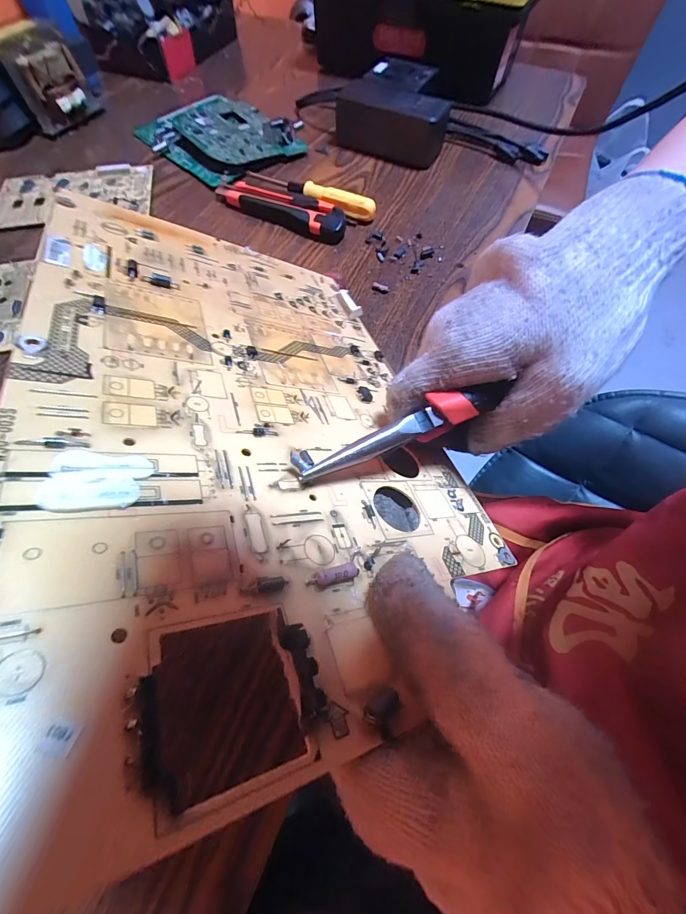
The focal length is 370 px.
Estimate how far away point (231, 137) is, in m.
0.45
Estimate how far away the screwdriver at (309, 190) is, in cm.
40.4
